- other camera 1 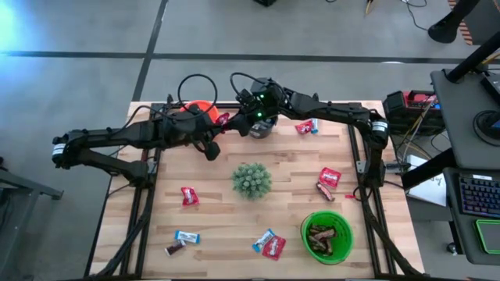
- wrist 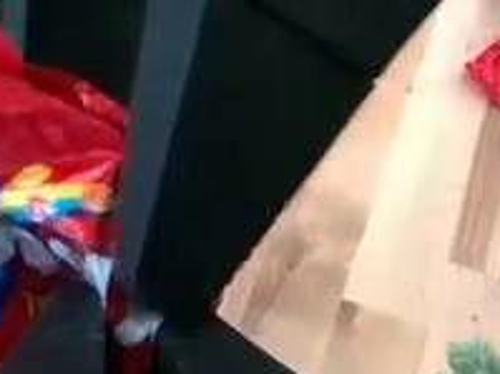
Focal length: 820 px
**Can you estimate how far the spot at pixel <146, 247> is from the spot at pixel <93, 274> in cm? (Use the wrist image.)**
Around 1.5 cm.

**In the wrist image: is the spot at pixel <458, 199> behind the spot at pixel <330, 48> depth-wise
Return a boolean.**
true

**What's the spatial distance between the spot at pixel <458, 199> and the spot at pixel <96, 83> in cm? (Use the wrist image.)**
approx 39.1 cm

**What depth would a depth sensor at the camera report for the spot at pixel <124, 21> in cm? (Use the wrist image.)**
13.8 cm.

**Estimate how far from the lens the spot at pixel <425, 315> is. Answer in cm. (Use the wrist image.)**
Maybe 44.4 cm.

